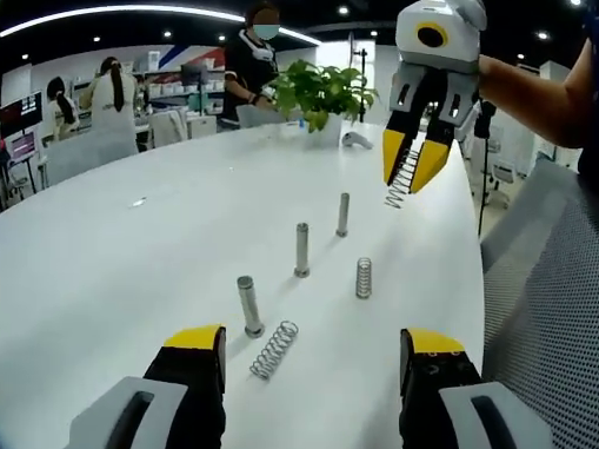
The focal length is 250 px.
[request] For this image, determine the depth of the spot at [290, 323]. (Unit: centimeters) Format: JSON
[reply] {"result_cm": 20.5}
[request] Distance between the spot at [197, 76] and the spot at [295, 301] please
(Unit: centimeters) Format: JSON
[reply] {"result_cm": 389.7}
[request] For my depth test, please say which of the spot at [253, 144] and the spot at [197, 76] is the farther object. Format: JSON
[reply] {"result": "spot at [197, 76]"}
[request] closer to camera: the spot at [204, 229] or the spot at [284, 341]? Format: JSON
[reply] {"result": "spot at [284, 341]"}
